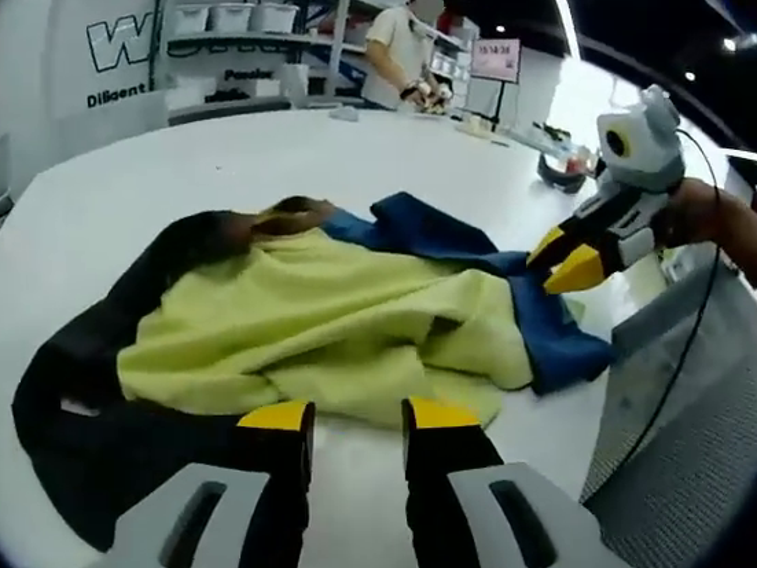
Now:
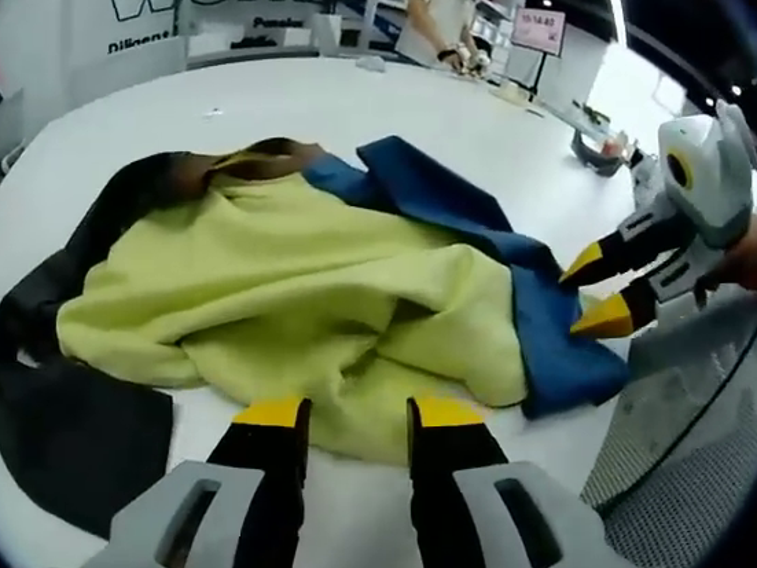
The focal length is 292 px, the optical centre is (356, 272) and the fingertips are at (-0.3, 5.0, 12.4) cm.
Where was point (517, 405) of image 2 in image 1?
[527, 386]
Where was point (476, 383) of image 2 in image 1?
[496, 374]
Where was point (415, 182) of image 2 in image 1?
[422, 227]
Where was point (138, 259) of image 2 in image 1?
[194, 307]
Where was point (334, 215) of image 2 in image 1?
[363, 259]
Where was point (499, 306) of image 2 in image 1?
[505, 312]
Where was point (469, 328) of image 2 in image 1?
[486, 332]
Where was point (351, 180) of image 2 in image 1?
[365, 230]
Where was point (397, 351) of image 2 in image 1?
[437, 358]
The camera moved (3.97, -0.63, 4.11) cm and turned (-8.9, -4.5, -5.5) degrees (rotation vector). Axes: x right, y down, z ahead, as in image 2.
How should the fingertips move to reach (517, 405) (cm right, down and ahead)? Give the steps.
Match in image 1: (527, 386)
Lens distortion: too large to triangulate
Depth ≈ 13.3 cm
Right of the camera ≈ 9.0 cm
Down from the camera ≈ 7.4 cm
Offset = (right, down, depth) − fingertips = (9.0, 7.4, 13.3) − (-0.3, 5.0, 12.4) = (9.3, 2.4, 0.9) cm
Between the fingers? no
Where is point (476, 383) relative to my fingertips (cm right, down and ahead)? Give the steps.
Match in image 1: (496, 374)
Lens distortion: too large to triangulate
Depth ≈ 13.2 cm
Right of the camera ≈ 6.1 cm
Down from the camera ≈ 5.6 cm
Offset = (right, down, depth) − fingertips = (6.1, 5.6, 13.2) − (-0.3, 5.0, 12.4) = (6.4, 0.6, 0.8) cm
Between the fingers? no
